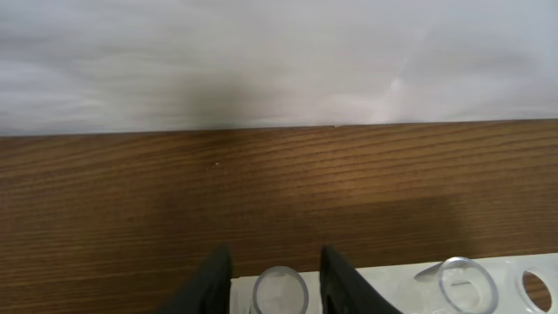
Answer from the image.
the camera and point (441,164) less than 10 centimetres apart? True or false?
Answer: false
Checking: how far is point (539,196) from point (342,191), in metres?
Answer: 0.181 metres
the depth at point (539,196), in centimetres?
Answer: 25.2 centimetres
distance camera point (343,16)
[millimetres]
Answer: 179 millimetres
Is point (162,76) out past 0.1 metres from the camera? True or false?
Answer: true
